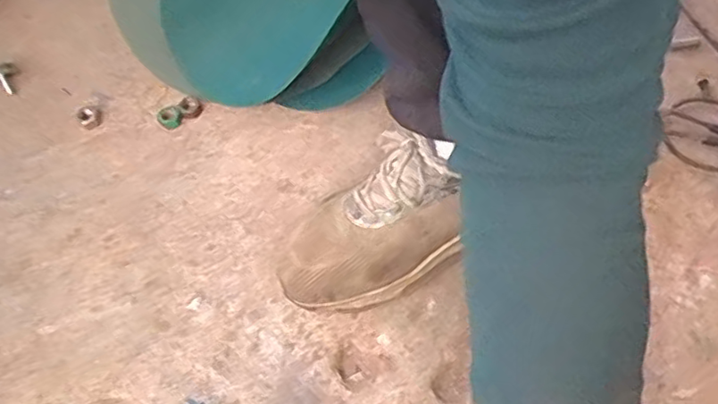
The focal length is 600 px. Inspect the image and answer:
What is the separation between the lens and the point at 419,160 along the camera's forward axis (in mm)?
496

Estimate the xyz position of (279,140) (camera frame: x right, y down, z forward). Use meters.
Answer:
(-0.088, -0.068, 0.676)

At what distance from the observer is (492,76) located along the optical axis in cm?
28.6

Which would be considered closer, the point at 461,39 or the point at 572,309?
the point at 461,39

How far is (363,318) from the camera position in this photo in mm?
560

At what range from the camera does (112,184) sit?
0.657 m

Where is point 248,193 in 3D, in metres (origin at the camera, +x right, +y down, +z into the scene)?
(-0.117, -0.009, 0.642)

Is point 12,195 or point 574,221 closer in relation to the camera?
point 574,221

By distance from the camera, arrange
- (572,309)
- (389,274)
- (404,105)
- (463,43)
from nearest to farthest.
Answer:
1. (463,43)
2. (572,309)
3. (404,105)
4. (389,274)

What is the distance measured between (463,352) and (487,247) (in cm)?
23.8

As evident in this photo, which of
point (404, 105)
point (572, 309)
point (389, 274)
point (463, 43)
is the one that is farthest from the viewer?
point (389, 274)

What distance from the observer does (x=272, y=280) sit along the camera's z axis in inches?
23.21

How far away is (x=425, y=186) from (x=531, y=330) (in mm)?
201

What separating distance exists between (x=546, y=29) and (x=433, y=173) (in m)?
0.252

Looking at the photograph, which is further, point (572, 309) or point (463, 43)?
point (572, 309)

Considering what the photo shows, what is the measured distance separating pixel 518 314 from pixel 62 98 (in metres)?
0.624

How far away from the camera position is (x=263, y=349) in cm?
55.4

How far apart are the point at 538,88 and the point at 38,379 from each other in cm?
51.3

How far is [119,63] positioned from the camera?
0.749m

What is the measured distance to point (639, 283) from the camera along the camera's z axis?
34.1 centimetres

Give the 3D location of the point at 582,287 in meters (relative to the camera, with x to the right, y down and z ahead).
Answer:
(0.121, 0.046, 0.326)

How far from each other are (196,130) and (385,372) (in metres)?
0.348

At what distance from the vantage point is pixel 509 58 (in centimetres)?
27.6
